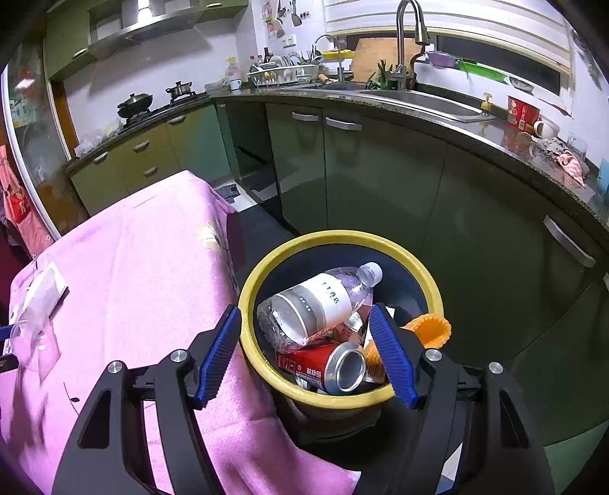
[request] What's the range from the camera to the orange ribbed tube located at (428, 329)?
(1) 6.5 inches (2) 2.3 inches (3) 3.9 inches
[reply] 1
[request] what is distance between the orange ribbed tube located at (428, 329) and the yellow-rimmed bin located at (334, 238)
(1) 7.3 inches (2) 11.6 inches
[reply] 1
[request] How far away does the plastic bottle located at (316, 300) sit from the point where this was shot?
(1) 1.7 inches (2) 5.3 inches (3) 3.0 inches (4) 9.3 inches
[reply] 4
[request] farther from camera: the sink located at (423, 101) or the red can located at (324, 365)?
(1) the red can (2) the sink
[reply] 2
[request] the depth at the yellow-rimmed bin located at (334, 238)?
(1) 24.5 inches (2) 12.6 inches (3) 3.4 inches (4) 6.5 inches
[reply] 2
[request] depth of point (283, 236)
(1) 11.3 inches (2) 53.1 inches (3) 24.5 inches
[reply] 2
